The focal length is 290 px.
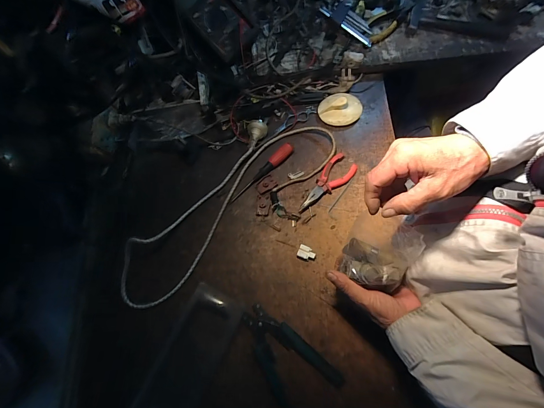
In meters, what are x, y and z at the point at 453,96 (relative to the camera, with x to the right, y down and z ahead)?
(0.644, -0.380, 1.023)

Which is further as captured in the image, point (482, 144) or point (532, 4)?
point (532, 4)

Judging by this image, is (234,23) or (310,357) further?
(234,23)

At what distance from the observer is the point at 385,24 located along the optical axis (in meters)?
0.629

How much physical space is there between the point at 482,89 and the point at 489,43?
44.2 centimetres

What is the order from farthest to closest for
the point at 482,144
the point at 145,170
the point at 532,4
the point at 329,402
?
the point at 532,4, the point at 145,170, the point at 329,402, the point at 482,144

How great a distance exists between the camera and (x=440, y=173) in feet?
0.953

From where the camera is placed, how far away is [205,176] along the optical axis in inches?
22.46

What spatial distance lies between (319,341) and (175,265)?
27.7 cm

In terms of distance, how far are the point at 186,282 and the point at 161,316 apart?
2.65 inches

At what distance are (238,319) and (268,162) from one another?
288 mm

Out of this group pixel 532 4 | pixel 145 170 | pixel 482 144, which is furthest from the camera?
pixel 532 4

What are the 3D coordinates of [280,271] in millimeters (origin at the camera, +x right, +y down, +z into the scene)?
(14, 120, 509)

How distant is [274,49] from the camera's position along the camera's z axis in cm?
62.5

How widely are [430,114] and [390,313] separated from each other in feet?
3.124

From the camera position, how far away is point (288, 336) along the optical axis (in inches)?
18.67

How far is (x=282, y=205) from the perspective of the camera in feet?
1.793

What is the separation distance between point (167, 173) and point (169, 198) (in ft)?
0.176

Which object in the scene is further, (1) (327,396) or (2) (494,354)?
(1) (327,396)

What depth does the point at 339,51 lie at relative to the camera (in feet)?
2.007

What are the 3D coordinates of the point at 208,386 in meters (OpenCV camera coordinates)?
(-0.100, 0.287, 0.451)

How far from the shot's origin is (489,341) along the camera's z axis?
0.315 metres

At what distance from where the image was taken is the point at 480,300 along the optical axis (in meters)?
0.317
